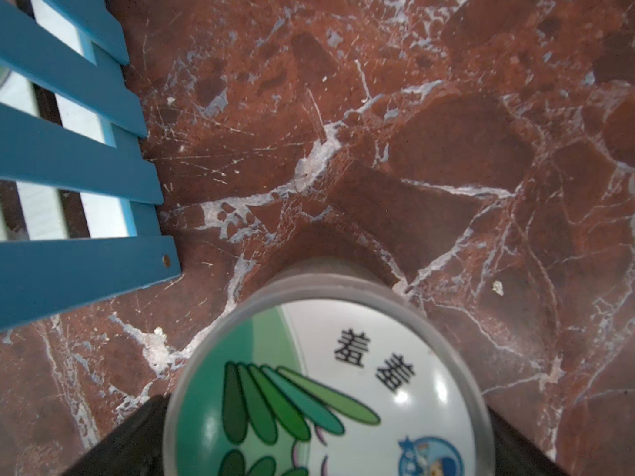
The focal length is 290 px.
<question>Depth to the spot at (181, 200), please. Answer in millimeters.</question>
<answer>approximately 160 mm</answer>
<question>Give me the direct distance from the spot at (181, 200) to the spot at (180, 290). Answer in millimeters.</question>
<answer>approximately 46 mm</answer>
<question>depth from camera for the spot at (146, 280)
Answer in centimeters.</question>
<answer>approximately 12.9 cm</answer>
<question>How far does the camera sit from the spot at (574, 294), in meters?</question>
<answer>approximately 0.155 m</answer>
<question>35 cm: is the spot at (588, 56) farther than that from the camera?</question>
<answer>nope</answer>
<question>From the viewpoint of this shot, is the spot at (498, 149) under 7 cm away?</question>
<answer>nope</answer>
